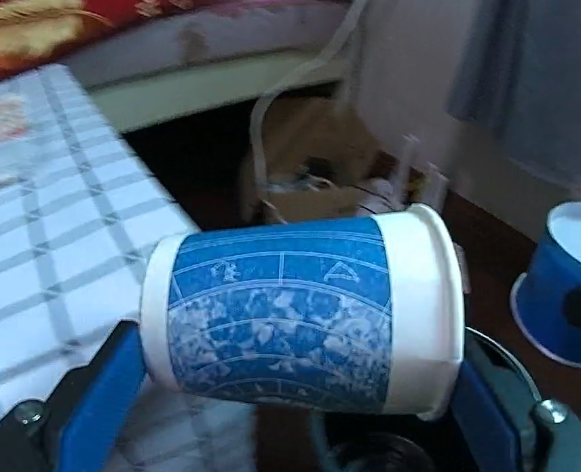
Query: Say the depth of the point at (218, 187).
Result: 1.047 m
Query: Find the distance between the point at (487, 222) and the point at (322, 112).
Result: 0.494 m
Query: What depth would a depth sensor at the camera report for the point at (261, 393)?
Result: 0.110 m
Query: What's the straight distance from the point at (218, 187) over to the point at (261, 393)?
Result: 0.969 m
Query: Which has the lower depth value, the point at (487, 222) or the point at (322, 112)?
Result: the point at (487, 222)
